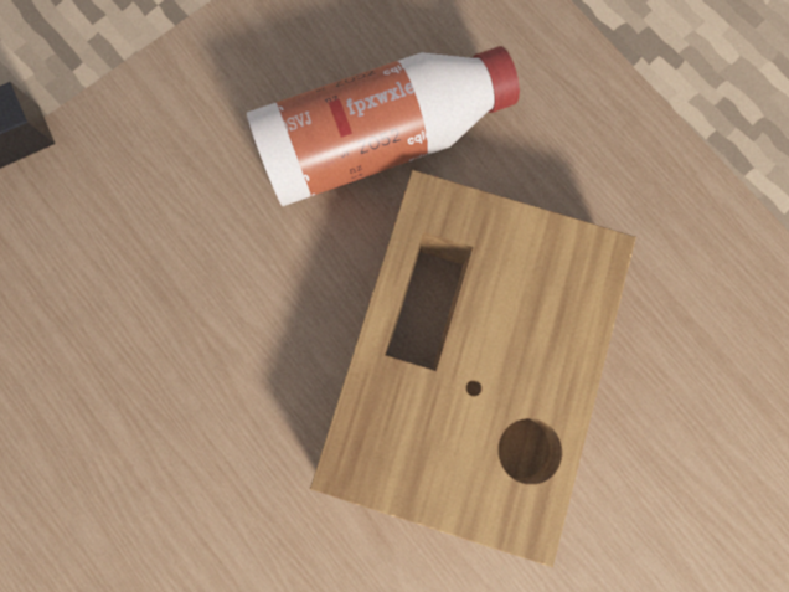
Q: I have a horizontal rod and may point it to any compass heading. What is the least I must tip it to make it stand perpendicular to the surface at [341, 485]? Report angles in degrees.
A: 90
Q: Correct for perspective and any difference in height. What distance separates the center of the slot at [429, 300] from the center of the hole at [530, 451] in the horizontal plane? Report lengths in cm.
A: 8.0
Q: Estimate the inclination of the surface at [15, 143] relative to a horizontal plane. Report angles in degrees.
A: 90
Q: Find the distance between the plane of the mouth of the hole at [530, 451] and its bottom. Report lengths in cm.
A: 2.3
